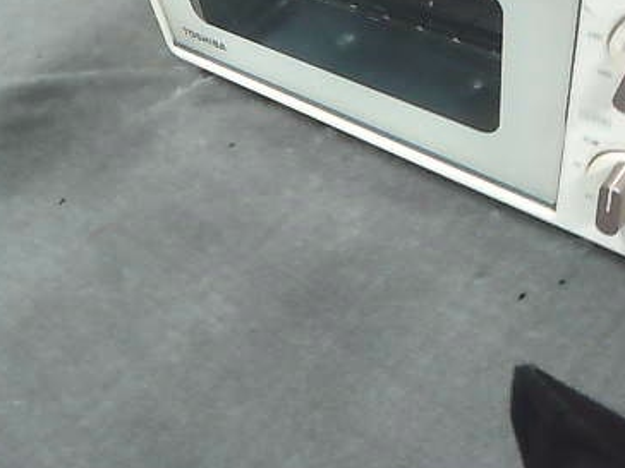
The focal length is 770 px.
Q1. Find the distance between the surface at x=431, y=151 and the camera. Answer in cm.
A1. Approx. 44.4 centimeters.

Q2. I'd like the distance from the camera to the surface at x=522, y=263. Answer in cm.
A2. Approx. 43.1 centimeters.

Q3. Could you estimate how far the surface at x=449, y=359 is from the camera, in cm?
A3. Approx. 40.3 centimeters.

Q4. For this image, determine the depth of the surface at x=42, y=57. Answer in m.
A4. Approx. 0.610 meters.

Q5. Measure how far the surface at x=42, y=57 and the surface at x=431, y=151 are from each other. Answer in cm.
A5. Approx. 34.5 centimeters.

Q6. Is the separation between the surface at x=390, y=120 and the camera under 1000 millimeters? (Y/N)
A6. Y.

